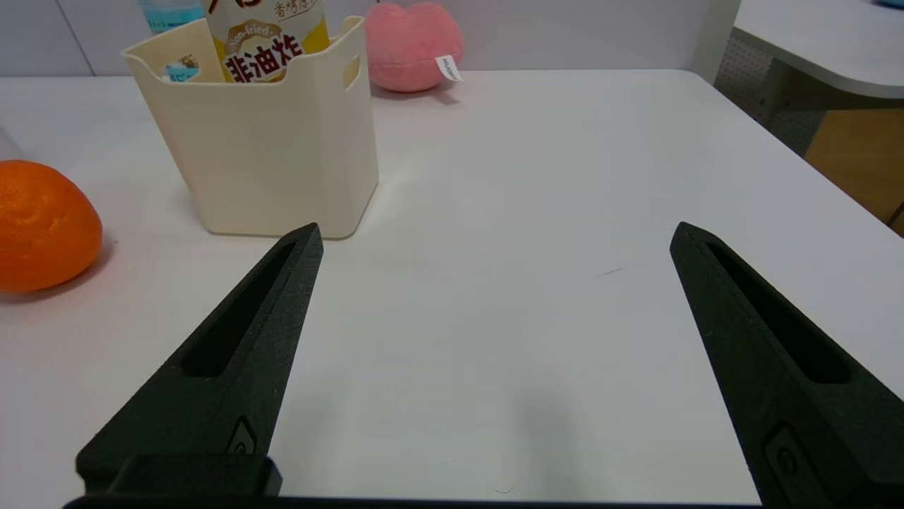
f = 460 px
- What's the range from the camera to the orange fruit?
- Approx. 25.5 centimeters
